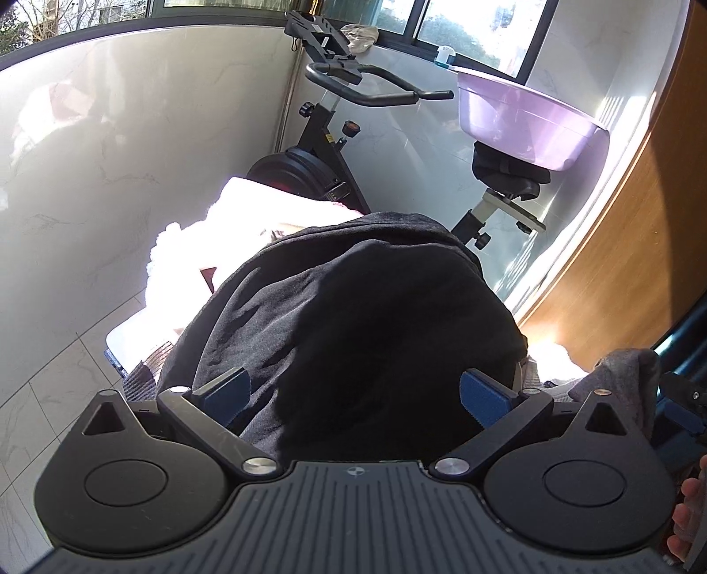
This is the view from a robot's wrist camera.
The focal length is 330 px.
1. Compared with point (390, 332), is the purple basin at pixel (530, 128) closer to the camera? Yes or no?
no
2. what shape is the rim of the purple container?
rounded, like an oval
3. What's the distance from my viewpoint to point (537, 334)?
Close to 648 mm.
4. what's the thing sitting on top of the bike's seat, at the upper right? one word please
basin
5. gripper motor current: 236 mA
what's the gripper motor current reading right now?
the gripper motor current is 236 mA.
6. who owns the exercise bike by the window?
i can't tell who owns it from a photo.
